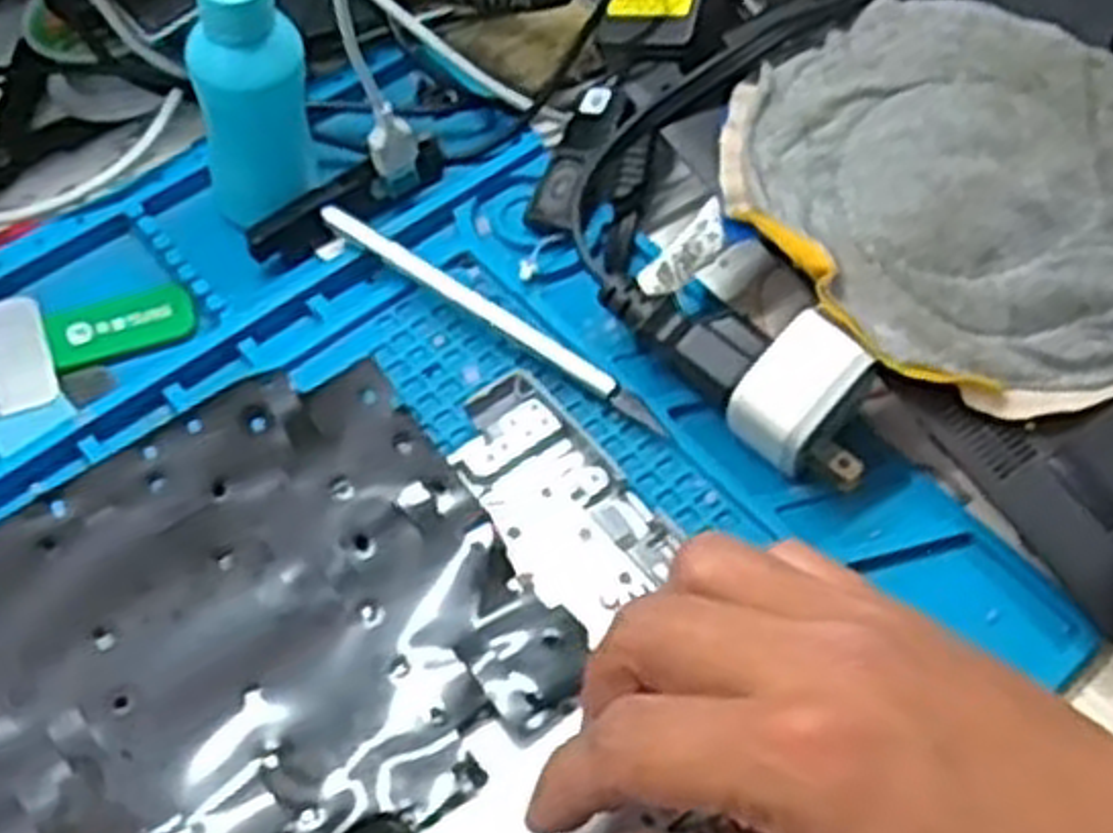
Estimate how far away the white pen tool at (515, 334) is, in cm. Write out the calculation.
Edges: (321, 208), (660, 423)
Physical size parallel to the image plane ≈ 12.9 cm
Size in pixels = √((660 − 321)² + (423 − 208)²) = 401 px
Focal length ≈ 1380 px
Depth = focal length × physical size / size in pixels = 1380 × 12.9 / 401 = 44.4 cm
